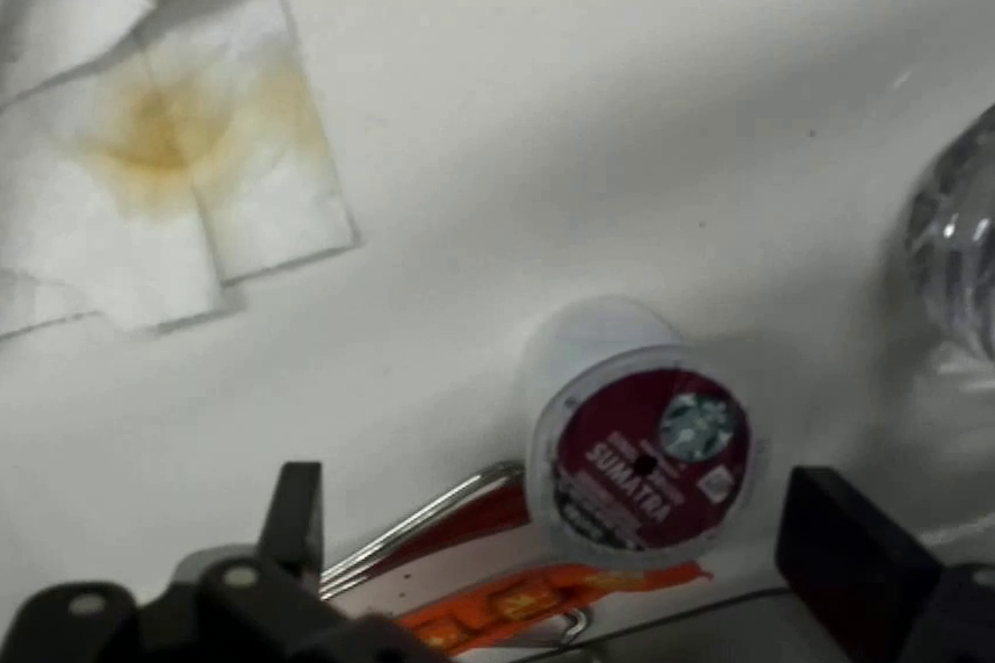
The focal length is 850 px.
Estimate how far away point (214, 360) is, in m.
0.205
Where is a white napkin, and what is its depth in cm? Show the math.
Pixel: (164, 189)
Edges: (85, 73), (162, 323)
Apparent size = √((162 - 85)² + (323 - 73)²) = 262 px
True size ≈ 5.4 cm
Depth = focal length × true size / apparent size = 850 × 5.4 / 262 = 17.5 cm
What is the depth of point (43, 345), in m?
0.204
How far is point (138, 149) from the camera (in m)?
0.180
